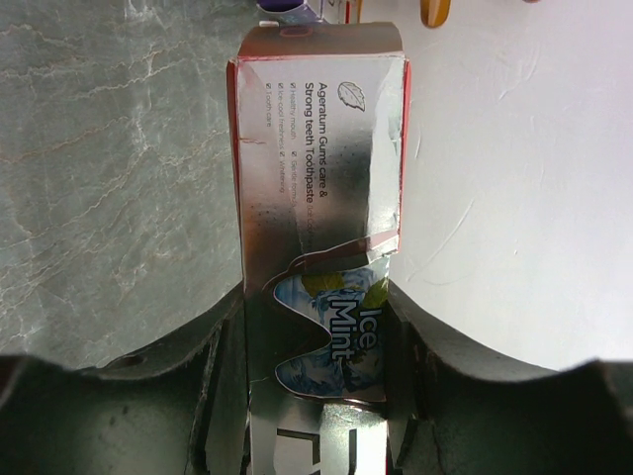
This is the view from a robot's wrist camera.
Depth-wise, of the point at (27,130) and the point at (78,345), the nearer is the point at (27,130).
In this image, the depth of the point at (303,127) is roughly one hundred five millimetres.
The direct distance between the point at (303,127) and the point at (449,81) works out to six hundred twenty-two millimetres.
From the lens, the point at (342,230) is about one hundred eleven millimetres away.
